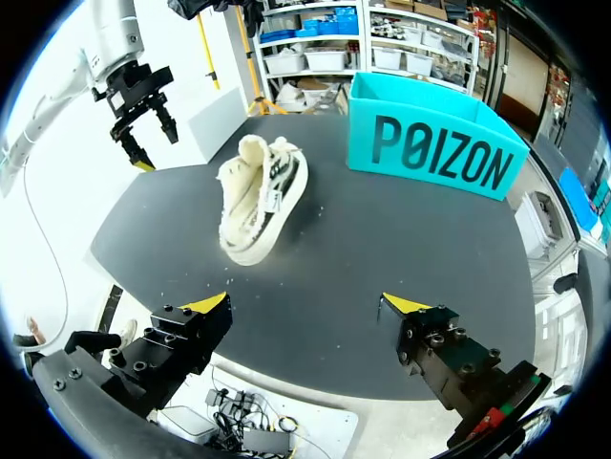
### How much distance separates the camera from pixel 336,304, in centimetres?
around 24.6 cm

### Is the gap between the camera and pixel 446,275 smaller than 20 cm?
no

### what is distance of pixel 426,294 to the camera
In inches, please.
around 9.2 in

